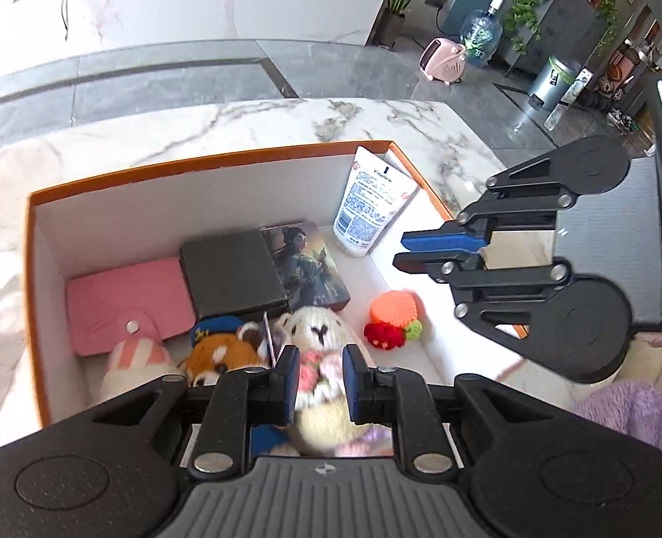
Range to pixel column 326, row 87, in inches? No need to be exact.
Roughly 54 inches.

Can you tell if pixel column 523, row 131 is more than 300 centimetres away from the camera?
No.

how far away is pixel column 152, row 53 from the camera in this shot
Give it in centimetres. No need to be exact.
Roughly 119 centimetres.

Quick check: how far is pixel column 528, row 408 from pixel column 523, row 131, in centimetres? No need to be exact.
Roughly 219 centimetres.

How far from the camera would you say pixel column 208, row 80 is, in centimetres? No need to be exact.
Roughly 118 centimetres.

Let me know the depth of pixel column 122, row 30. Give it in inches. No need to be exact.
Roughly 43 inches.

